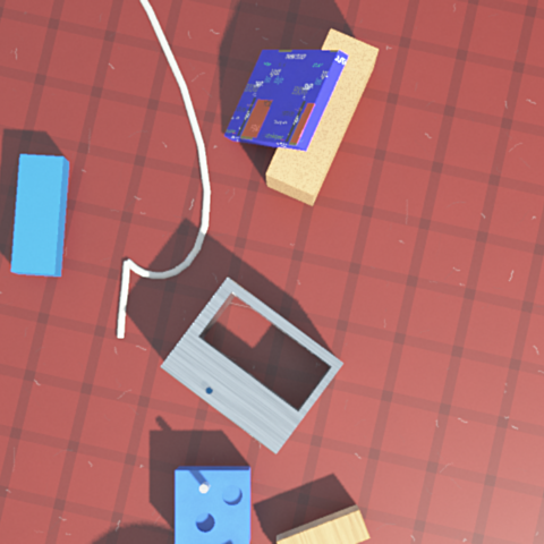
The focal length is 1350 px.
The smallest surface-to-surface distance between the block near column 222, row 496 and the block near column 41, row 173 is 19.6 centimetres.
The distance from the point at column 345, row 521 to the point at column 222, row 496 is 10.4 centimetres.
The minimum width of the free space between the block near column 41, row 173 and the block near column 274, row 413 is 12.3 centimetres.
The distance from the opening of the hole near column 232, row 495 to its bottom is 0.4 centimetres.
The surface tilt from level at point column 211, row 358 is 0 deg.
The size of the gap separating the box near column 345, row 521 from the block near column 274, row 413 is 6.9 centimetres.
